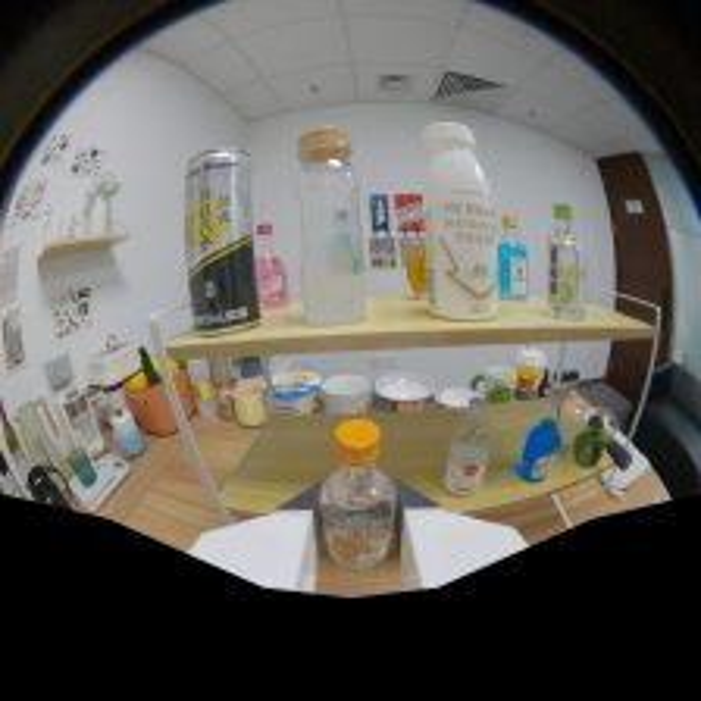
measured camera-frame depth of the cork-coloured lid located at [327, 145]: 14.4 cm.
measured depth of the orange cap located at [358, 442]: 9.1 cm.
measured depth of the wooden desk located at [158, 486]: 40.9 cm.
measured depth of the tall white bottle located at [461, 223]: 14.7 cm.
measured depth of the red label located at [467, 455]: 20.4 cm.
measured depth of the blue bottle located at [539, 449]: 20.2 cm.
